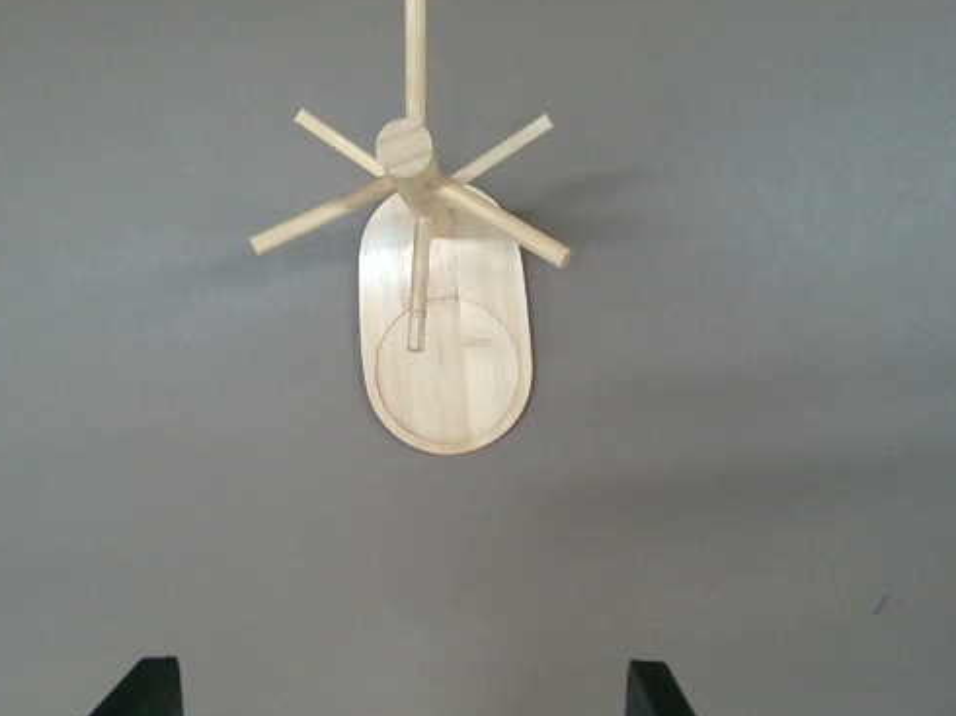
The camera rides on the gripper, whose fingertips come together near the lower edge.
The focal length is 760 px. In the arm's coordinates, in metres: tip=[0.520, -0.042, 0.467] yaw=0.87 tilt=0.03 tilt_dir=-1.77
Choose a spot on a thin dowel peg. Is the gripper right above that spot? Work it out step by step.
Thin dowel peg: pixel (533, 129)
Spot straight below the gripper: (456, 436)
Gap right in the image ≈ 0.052 m
Gap up in the image ≈ 0.199 m
Image right, in the arm's axes = (cos(yaw), sin(yaw)) = (cos(0.87), sin(0.87)) = (0.645, 0.764)
Image up, in the arm's axes = (-sin(yaw), cos(yaw)) = (-0.764, 0.645)
Move = gap right * image right + gap up * image up = 0.052 * (0.645, 0.764) + 0.199 * (-0.764, 0.645) = (-0.118, 0.168) m
Target = tip + move = (0.520, -0.042) + (-0.118, 0.168) = (0.402, 0.126) m
Distance to move = sqrt((-0.118)^2 + 0.168^2) = 0.205 m
Lined up (within 0.02 m)? 0.205 >= 0.02, so no
